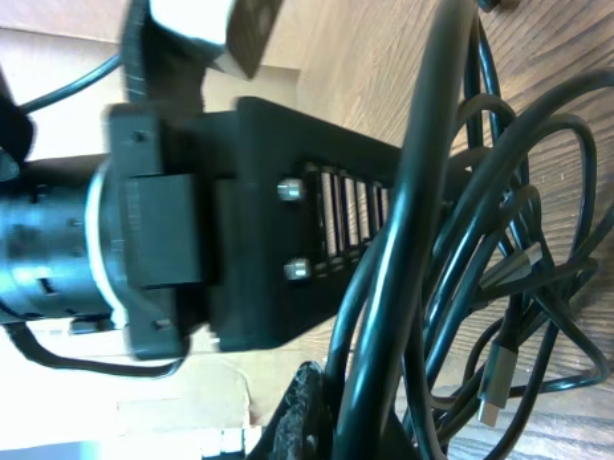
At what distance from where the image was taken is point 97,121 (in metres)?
0.91

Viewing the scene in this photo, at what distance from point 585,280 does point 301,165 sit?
13.8 centimetres

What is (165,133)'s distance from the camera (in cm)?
11.0

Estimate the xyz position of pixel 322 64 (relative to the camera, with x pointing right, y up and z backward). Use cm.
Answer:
(2.9, 28.1, -72.8)

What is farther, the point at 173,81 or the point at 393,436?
the point at 173,81

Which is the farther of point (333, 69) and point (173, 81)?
point (333, 69)

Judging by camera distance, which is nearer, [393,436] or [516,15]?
[393,436]

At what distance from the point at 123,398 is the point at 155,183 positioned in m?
0.83

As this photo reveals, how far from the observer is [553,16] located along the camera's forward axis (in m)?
0.20

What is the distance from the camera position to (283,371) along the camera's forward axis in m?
0.88

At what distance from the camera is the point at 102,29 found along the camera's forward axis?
82.8 centimetres

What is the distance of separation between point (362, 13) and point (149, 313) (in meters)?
0.50

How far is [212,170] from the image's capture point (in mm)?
116

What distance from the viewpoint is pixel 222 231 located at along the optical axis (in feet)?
0.38

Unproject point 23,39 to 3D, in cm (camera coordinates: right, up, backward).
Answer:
(-54.7, 37.1, -88.3)

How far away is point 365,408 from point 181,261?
0.216 feet

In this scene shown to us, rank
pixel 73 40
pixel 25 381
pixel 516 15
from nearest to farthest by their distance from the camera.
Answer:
1. pixel 516 15
2. pixel 25 381
3. pixel 73 40

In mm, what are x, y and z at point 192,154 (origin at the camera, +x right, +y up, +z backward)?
(-29, 20, -116)

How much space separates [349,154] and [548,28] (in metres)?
0.16

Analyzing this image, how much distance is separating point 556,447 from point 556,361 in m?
0.04

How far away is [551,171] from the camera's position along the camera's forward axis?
20.1 cm

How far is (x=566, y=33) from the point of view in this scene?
191 mm

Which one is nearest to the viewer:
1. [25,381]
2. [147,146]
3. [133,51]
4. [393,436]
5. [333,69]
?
[393,436]
